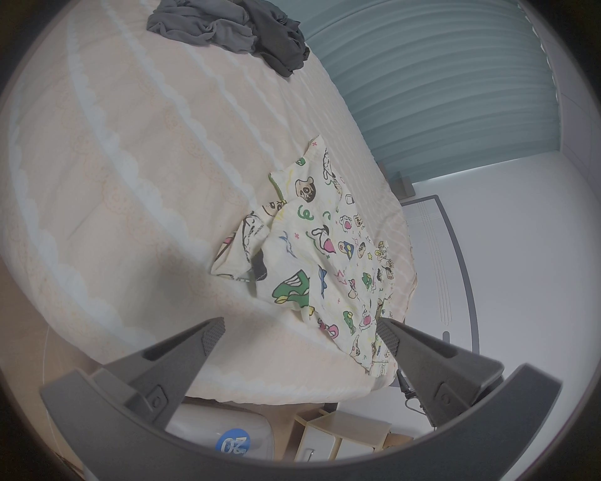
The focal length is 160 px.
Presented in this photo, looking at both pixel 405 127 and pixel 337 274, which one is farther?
pixel 405 127

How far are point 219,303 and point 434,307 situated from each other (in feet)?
3.752

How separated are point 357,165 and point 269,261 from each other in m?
0.603

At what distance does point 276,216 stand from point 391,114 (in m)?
1.634

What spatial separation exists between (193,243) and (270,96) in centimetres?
27.8

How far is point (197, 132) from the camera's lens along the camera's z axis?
121 millimetres

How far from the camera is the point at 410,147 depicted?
1.256 meters

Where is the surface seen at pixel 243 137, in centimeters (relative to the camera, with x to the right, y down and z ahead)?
(-6.7, -12.2, 16.7)

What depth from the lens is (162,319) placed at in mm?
82

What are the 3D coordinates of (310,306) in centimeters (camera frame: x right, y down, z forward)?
(1.2, 7.5, 17.6)

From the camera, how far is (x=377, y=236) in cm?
55.7

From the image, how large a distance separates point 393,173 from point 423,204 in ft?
1.660

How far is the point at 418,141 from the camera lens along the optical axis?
3.848ft

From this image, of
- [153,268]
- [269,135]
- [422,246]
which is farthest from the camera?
[422,246]

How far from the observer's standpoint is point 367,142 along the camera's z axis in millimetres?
1358

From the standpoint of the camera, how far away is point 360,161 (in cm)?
65.7

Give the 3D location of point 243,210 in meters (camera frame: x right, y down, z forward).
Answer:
(-0.055, -0.029, 0.153)

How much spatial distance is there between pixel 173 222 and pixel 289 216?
11.4cm

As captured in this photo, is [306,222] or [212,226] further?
[306,222]

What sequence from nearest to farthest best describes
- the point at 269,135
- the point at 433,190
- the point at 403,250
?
the point at 269,135 < the point at 403,250 < the point at 433,190

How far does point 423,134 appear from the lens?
3.588 feet

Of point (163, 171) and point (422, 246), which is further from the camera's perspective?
point (422, 246)

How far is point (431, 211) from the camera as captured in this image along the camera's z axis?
3.772 feet
